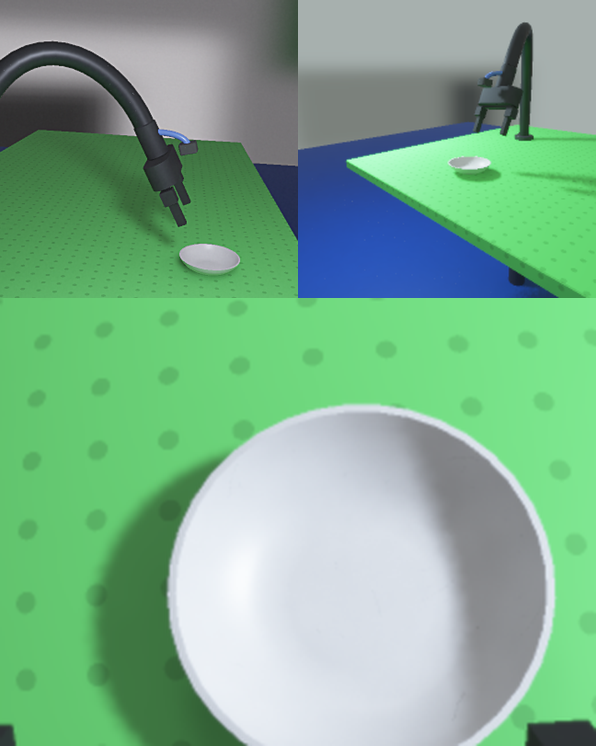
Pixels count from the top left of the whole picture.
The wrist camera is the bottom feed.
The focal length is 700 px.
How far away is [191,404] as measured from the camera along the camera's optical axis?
0.30 m

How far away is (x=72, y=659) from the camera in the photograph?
0.880ft

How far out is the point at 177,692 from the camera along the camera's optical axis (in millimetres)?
260

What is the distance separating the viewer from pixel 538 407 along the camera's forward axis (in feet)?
0.94

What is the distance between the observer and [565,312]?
30.3cm

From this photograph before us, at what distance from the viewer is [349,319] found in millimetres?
309

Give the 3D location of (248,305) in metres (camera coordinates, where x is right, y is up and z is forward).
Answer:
(-0.023, 0.101, 0.317)

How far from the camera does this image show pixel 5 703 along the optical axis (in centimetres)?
26.5

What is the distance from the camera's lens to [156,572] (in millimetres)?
277

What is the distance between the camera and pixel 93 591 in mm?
277
